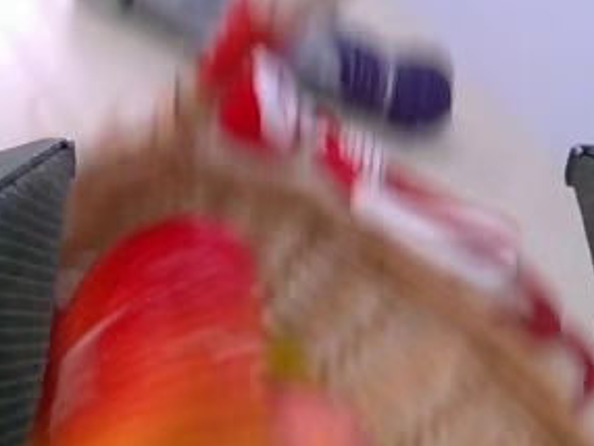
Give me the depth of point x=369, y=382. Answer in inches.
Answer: Its depth is about 11.1 in.
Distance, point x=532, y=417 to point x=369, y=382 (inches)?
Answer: It comes to 2.1 in.
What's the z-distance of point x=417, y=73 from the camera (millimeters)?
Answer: Estimated at 532 mm.
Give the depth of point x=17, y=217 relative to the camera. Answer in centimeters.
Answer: Maybe 8.0 cm.
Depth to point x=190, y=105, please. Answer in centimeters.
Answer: The depth is 20.6 cm.
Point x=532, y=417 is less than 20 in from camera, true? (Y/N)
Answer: Y
